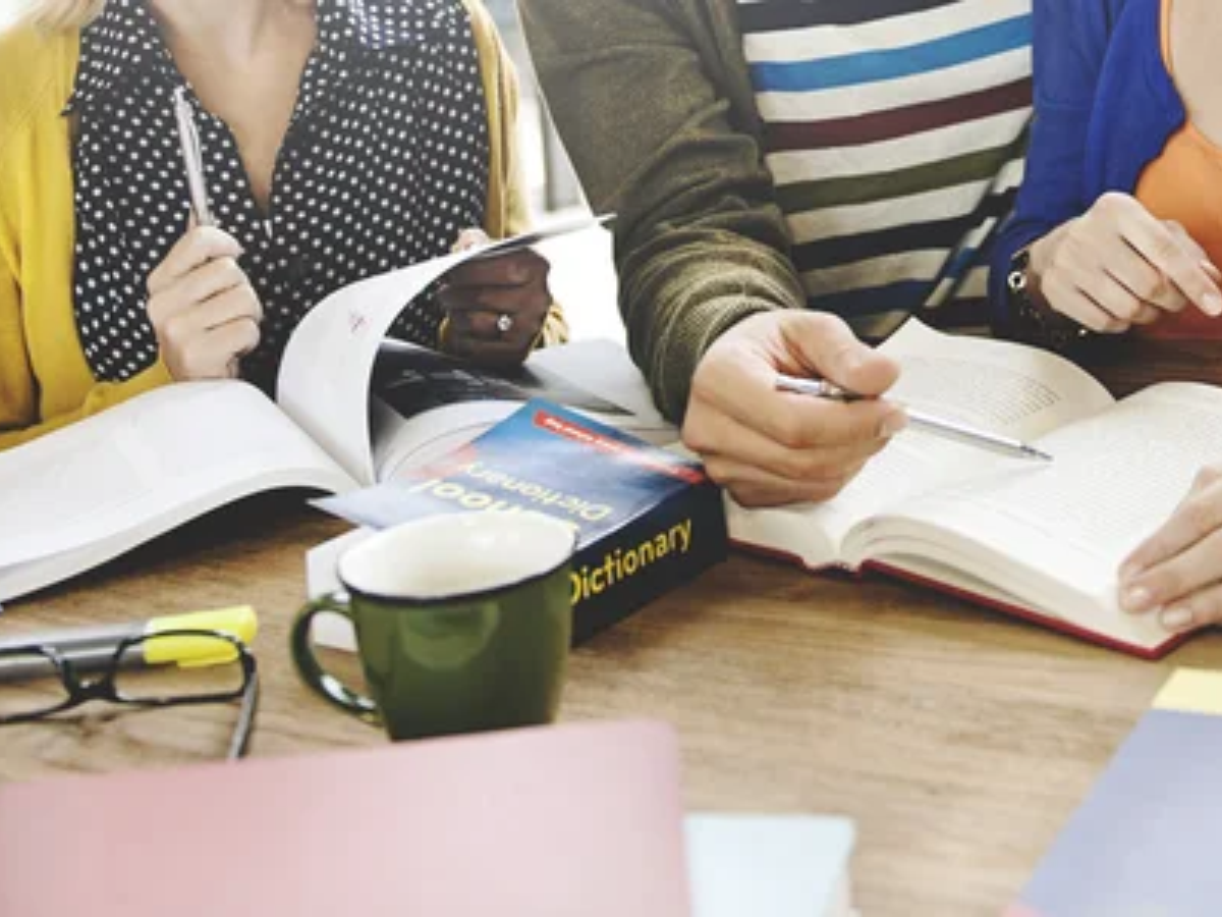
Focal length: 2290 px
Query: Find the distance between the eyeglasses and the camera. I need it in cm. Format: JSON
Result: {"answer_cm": 93}
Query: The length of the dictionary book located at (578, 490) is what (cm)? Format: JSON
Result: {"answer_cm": 18}
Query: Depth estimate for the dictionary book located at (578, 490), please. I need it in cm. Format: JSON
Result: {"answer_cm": 101}
